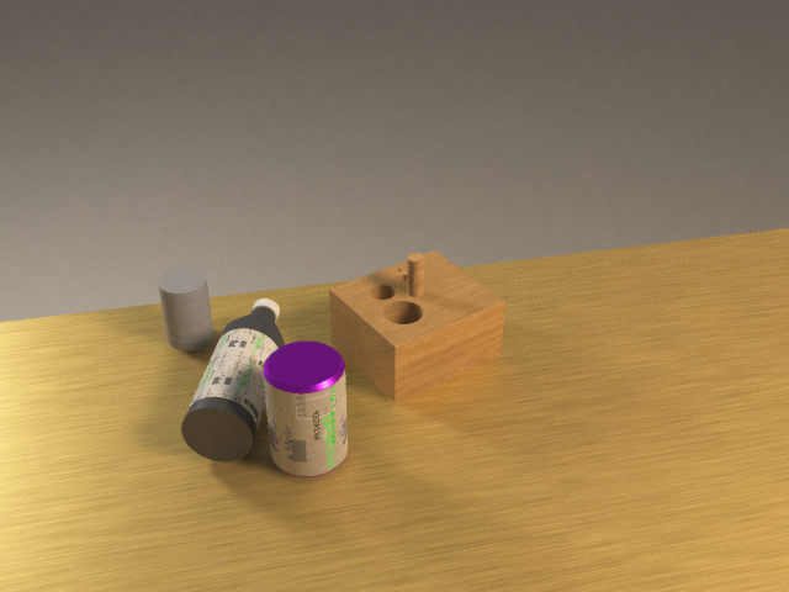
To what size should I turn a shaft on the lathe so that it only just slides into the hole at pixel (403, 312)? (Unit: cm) 4.2 cm
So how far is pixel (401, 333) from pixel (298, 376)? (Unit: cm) 15.2 cm
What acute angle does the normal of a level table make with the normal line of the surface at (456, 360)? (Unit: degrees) 90 deg
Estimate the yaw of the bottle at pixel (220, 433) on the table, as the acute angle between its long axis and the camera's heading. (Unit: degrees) 6 deg
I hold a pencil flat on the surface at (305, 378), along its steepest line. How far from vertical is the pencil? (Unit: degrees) 90 deg
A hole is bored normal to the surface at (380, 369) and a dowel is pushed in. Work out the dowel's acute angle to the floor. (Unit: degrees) 0 deg
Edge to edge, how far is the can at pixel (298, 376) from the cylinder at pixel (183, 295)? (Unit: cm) 17.3 cm
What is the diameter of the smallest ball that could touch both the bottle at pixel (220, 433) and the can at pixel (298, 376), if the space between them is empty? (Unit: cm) 1.1 cm
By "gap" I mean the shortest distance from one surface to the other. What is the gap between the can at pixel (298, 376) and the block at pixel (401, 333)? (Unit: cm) 7.3 cm
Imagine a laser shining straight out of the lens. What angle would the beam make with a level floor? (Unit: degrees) 34 deg
